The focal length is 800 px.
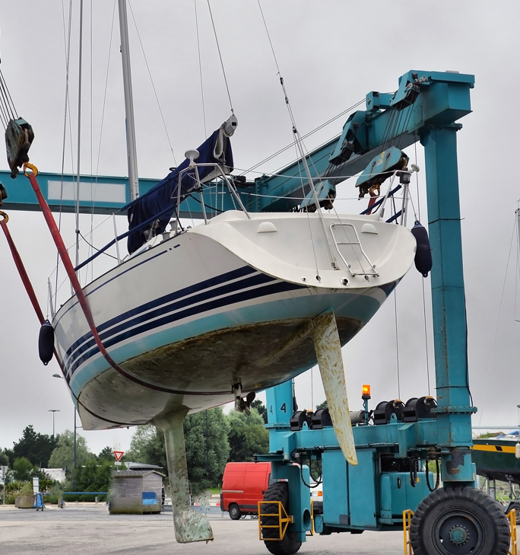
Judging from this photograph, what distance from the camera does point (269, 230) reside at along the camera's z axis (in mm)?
7544

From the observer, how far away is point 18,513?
31.6 meters

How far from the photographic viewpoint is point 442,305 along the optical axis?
10.5 metres

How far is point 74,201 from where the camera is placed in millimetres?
14310

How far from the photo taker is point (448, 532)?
364 inches

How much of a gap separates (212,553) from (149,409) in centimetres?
503

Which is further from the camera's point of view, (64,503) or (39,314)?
(64,503)

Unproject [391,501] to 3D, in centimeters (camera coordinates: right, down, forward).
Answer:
(174, 297, 1057)

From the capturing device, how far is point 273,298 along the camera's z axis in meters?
7.60

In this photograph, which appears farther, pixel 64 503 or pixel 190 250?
pixel 64 503

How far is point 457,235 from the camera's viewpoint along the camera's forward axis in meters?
10.7

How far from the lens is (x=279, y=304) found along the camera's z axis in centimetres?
763

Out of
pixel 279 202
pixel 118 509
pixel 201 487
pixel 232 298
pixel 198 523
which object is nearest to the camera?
pixel 232 298

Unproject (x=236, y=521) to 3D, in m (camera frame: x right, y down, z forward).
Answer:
(-0.74, 7.76, 25.36)

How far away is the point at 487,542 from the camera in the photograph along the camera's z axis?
9.07 meters

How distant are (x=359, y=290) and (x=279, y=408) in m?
6.78

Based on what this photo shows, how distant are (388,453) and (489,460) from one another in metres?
11.7

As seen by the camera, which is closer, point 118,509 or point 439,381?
point 439,381

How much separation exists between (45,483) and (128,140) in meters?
38.8

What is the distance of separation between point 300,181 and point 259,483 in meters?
15.0

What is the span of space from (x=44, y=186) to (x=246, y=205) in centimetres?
373

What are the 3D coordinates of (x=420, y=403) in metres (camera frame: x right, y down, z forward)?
(2.13, 1.67, 10.58)

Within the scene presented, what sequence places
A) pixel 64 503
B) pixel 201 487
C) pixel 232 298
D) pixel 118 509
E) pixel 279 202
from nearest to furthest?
pixel 232 298 → pixel 279 202 → pixel 118 509 → pixel 64 503 → pixel 201 487
